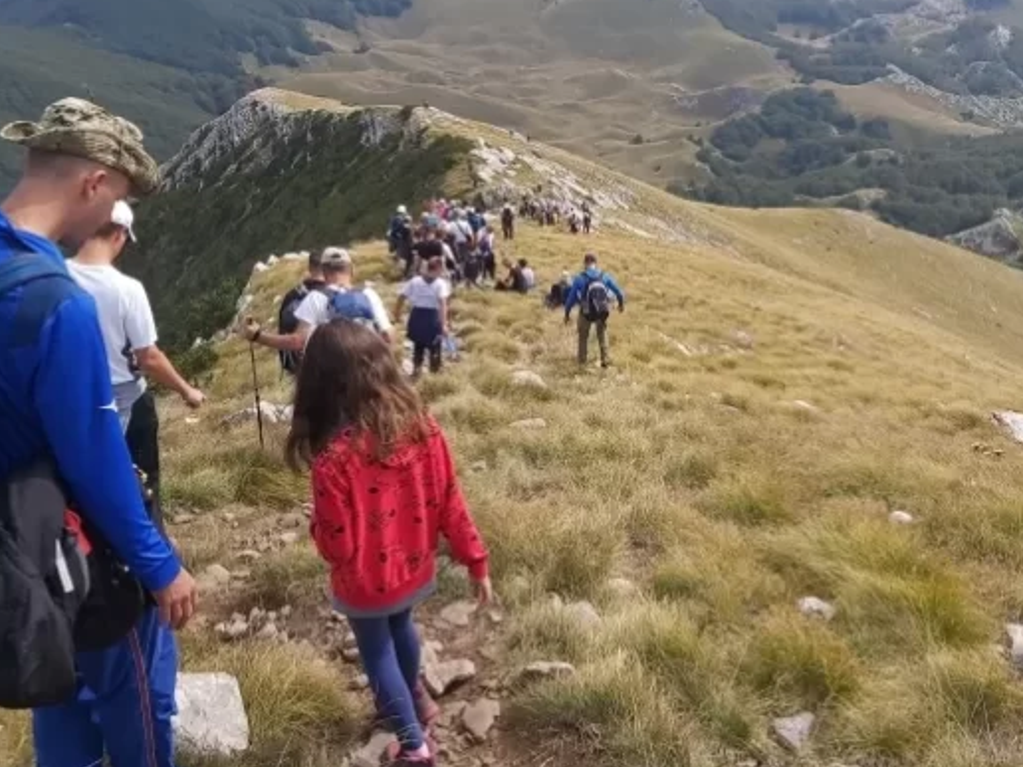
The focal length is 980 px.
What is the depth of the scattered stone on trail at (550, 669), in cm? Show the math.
Edges: (518, 673), (574, 667)
Actual size ≈ 37.4 cm
Apparent size = √((574 - 518)² + (673 - 667)²) = 56 px
Distance = focal length · actual size / apparent size = 980 · 37.4 / 56 = 654.5 cm
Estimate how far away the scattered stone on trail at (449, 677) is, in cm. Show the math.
Edges: (426, 685), (473, 661)
Actual size ≈ 35.4 cm
Apparent size = √((473 - 426)² + (685 - 661)²) = 53 px
Distance = focal length · actual size / apparent size = 980 · 35.4 / 53 = 654.6 cm
